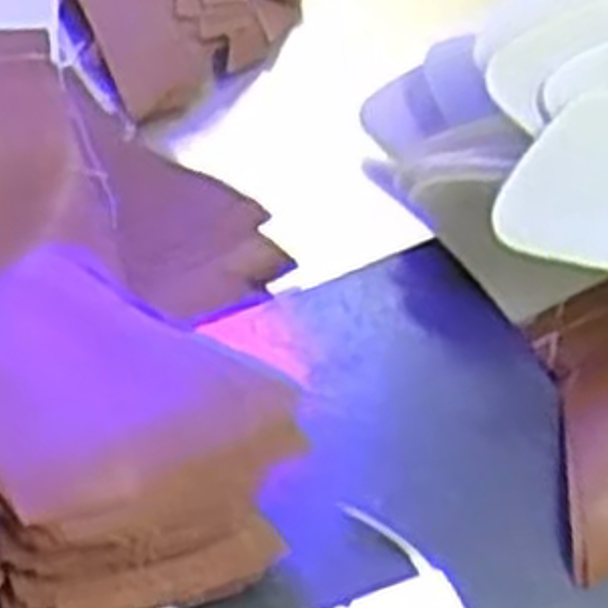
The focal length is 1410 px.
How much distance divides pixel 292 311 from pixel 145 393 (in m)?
0.091

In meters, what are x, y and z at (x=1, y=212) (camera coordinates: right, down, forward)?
(-0.096, -0.029, 0.440)

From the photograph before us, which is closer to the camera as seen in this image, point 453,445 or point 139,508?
point 139,508

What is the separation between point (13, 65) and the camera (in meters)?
0.451

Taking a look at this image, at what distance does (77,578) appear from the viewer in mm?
359

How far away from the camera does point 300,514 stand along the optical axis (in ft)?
1.316

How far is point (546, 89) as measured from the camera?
399mm

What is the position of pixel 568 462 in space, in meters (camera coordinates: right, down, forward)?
(0.077, 0.046, 0.417)

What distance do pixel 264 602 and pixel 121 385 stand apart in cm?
7.4

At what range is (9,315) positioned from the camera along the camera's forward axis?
0.377 metres

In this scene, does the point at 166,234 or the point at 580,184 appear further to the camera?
the point at 166,234

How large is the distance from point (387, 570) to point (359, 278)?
10.0 cm

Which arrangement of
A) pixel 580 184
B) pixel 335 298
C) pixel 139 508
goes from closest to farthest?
pixel 139 508, pixel 580 184, pixel 335 298

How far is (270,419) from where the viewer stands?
36.5 cm

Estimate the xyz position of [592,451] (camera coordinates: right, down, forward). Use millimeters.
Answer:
(83, 43, 417)

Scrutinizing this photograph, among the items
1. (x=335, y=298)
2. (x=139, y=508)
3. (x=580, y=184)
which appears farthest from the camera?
(x=335, y=298)

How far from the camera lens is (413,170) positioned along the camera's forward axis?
1.417 feet

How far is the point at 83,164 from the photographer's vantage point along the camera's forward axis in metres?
0.466

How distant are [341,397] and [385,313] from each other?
1.33 inches

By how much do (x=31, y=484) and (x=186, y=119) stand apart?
0.674 ft

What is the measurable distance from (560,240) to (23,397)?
0.507 ft

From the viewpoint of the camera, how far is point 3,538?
0.349 meters
